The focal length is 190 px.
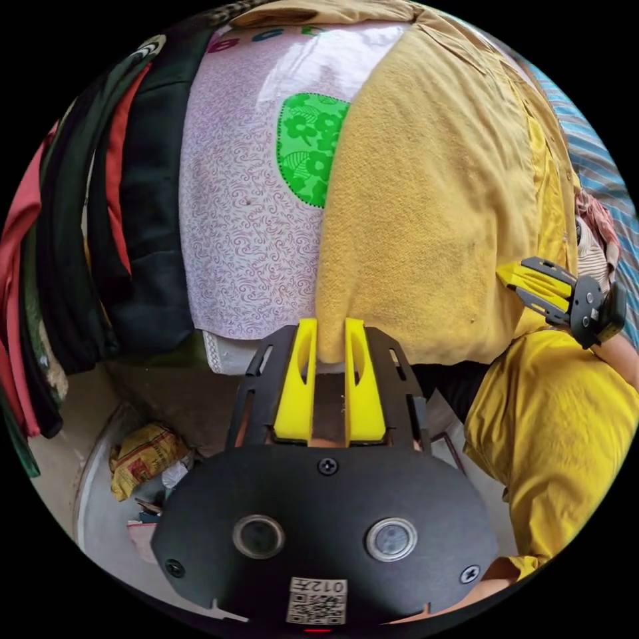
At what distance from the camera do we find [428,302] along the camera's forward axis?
139 mm

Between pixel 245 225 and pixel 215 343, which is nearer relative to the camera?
pixel 245 225

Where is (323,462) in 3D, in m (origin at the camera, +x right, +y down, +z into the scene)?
(0.000, 0.042, 0.048)

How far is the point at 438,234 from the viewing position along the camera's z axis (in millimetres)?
120

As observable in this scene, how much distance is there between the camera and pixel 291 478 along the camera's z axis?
0.043 meters

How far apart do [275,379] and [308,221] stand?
4.31 inches

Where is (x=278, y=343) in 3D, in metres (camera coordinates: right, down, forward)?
(-0.023, 0.010, 0.099)

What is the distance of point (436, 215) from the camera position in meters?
0.115

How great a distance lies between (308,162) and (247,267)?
9.1cm

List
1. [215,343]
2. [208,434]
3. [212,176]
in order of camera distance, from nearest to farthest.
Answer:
[212,176]
[215,343]
[208,434]

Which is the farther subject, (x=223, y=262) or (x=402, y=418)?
(x=223, y=262)

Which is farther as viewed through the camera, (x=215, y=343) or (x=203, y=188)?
(x=215, y=343)

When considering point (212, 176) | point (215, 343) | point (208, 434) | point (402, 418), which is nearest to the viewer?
point (402, 418)

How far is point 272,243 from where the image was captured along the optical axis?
0.121 m

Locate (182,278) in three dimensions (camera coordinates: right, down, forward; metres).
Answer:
(-0.116, -0.038, 0.128)

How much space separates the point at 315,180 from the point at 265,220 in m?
0.049

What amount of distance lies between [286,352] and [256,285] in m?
0.063

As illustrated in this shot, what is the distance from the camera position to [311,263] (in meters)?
0.136

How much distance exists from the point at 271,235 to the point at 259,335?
2.97 inches

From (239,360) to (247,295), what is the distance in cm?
7.3

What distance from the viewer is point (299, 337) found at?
0.103 meters

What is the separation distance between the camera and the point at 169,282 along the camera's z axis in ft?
0.386

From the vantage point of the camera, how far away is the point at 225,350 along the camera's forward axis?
0.164 metres
